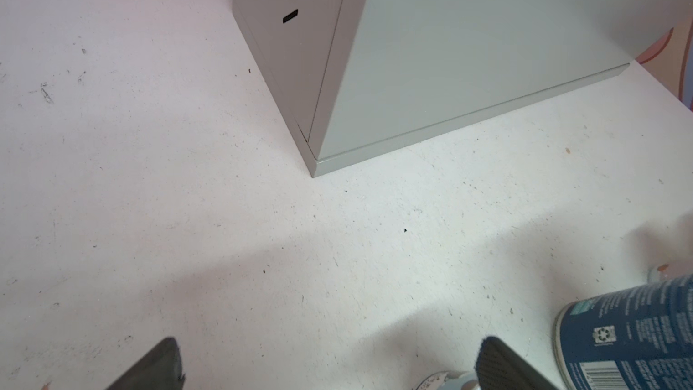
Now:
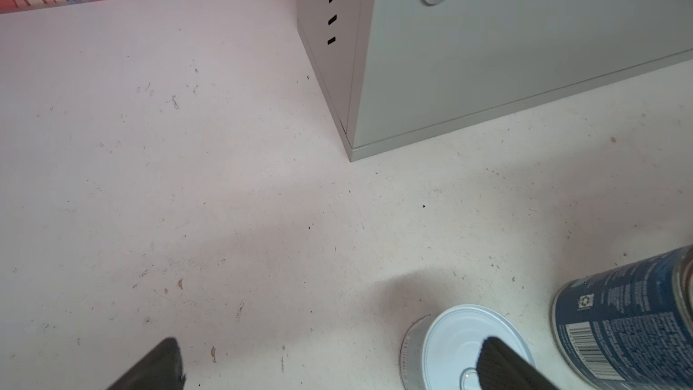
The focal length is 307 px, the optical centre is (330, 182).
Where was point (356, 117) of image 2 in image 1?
[329, 118]
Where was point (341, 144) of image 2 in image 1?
[299, 156]
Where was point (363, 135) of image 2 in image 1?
[331, 142]
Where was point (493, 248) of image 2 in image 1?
[485, 276]
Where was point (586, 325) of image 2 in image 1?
[610, 364]
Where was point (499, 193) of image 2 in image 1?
[480, 209]
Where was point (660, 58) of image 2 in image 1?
[591, 75]
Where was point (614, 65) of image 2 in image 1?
[562, 78]
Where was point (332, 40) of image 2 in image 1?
[291, 15]
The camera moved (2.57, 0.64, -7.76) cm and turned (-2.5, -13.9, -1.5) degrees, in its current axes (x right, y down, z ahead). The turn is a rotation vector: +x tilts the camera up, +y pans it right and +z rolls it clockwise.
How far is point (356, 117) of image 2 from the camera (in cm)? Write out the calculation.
Match in image 1: (329, 118)
Lens distortion: small
Without the rotation = (329, 118) rotated by (2.5, 13.9, 1.5) degrees = (407, 103)
Disparity in x = 407 - 356 = 51 px
Pixels from centre = 407 - 330 = 77 px
Depth = (focal length × move right - pixels from centre × move ahead) / disparity = (307 × 2.57 - 77 × (-7.76)) / 51 = (788.99 - (-597.52)) / 51 = 1386.51 / 51 = 27.2 cm
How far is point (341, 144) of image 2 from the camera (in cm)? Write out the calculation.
Match in image 1: (299, 156)
Lens distortion: small
Without the rotation = (299, 156) rotated by (2.5, 13.9, 1.5) degrees = (375, 142)
Disparity in x = 375 - 341 = 34 px
Pixels from centre = 375 - 330 = 45 px
Depth = (focal length × move right - pixels from centre × move ahead) / disparity = (307 × 2.57 - 45 × (-7.76)) / 34 = (788.99 - (-349.2)) / 34 = 1138.19 / 34 = 33.5 cm
